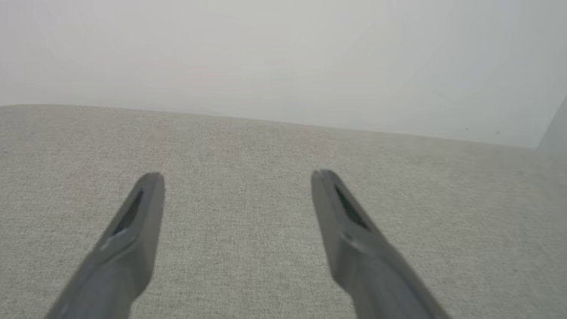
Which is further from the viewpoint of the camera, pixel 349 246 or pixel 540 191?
pixel 540 191

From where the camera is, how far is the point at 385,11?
64.2 centimetres

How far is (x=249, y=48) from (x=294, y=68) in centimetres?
9.0

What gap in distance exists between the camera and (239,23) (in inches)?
24.04

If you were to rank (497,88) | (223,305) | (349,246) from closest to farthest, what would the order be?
(349,246), (223,305), (497,88)

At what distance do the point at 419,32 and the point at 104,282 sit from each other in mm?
708

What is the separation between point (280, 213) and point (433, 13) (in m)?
0.52

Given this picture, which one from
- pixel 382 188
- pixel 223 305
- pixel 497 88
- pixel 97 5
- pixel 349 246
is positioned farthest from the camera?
pixel 497 88

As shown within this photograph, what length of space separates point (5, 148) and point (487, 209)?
500 millimetres

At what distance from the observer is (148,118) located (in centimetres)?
46.6

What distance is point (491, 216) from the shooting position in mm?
383

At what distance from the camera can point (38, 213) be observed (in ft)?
0.95

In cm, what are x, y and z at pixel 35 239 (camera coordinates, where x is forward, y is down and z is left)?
(26.7, 6.2, 18.8)

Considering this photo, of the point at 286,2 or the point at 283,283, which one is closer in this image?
the point at 283,283

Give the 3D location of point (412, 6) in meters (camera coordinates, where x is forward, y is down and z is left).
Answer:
(0.645, -0.265, -0.222)

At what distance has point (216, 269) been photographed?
10.64 inches

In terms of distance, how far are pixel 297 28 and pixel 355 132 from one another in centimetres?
23.7

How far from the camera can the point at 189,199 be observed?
0.33 m

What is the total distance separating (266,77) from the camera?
672 millimetres

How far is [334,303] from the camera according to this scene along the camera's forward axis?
26.5 centimetres

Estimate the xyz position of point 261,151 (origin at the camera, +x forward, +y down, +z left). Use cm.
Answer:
(42.3, -0.9, 2.5)

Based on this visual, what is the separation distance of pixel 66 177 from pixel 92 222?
0.245ft

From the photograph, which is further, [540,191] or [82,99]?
[82,99]
